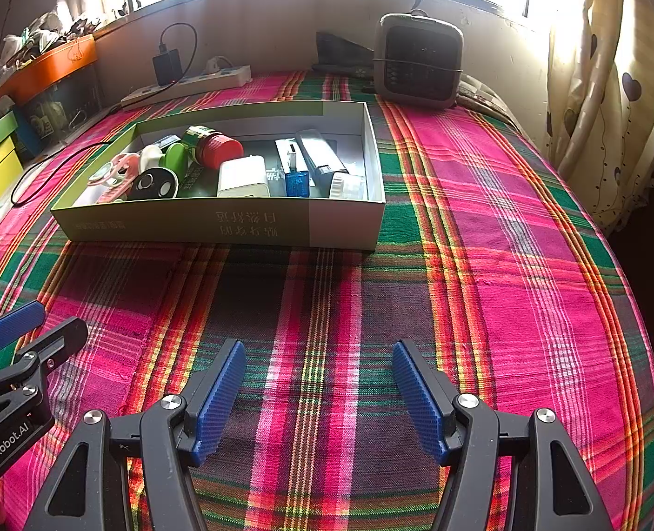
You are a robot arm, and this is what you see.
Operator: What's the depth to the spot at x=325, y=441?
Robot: The range from the camera to the spot at x=325, y=441 is 9.7 cm.
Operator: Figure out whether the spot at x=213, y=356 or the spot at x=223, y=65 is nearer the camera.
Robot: When the spot at x=223, y=65 and the spot at x=213, y=356 are compared by distance to the camera, the closer is the spot at x=213, y=356.
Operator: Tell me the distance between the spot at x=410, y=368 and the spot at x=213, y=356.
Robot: The spot at x=410, y=368 and the spot at x=213, y=356 are 8.6 cm apart.
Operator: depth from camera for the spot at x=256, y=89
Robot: The spot at x=256, y=89 lies at roughly 37.5 cm from the camera.
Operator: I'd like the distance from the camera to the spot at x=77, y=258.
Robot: Relative to the camera, the spot at x=77, y=258 sits at a depth of 15.4 cm.
